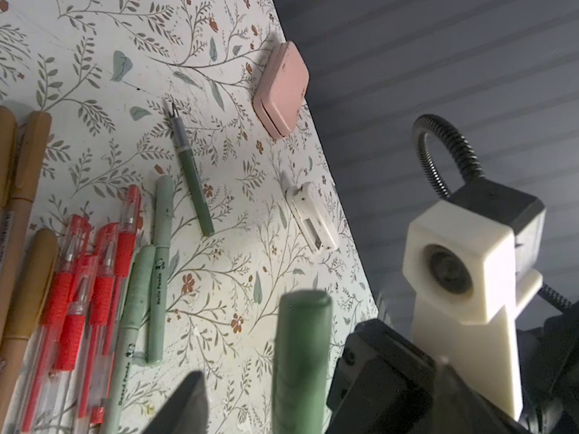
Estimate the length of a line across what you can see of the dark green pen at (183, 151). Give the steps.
Real span ~ 12.6 cm
Opposite edges: (169, 100), (208, 235)
Apparent span = sqrt((208 - 169)**2 + (235 - 100)**2) = 141 px
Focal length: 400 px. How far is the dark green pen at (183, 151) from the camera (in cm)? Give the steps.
Depth = focal length * real span / apparent span = 400 * 12.6 / 141 = 35.7 cm
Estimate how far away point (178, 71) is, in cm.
40.1
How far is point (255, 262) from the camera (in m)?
0.440
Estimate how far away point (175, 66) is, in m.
0.398
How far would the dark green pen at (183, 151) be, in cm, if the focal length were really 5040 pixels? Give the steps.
Depth = focal length * real span / apparent span = 5040 * 12.6 / 141 = 450.4 cm
